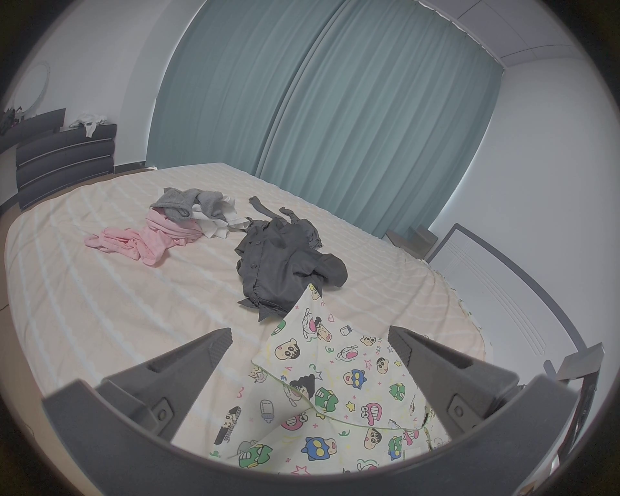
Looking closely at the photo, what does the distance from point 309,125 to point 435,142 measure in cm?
111.4

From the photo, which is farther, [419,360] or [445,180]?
[445,180]

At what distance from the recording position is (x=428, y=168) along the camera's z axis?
1.231m

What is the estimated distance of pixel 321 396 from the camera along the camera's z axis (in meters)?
0.234

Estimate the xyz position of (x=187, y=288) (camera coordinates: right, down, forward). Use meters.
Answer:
(-0.259, 0.085, 0.298)

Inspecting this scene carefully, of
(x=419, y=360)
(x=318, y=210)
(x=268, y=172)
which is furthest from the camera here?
(x=268, y=172)

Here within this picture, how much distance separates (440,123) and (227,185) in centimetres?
177.6

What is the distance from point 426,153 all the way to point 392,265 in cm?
112.9

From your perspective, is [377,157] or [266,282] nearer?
[266,282]

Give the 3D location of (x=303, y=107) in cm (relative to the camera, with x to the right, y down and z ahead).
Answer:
(-5.5, -115.4, 111.3)

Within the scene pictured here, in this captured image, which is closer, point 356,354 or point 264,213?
point 356,354

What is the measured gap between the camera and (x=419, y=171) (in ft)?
4.137

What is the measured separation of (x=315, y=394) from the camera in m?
0.234

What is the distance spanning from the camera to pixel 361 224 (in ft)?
5.128

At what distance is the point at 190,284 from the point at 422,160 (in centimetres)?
177.2

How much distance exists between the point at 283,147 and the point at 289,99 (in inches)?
16.22

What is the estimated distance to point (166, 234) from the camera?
13.37 inches

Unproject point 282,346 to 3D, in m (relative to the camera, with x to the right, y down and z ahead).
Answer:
(-0.050, 0.182, 0.281)

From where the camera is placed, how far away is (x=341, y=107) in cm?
108.4

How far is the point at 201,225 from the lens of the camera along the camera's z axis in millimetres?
429

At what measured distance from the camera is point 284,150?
1313mm

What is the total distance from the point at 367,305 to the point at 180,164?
7.256 ft

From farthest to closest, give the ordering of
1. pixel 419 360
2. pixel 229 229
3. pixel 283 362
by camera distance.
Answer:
pixel 229 229 → pixel 283 362 → pixel 419 360
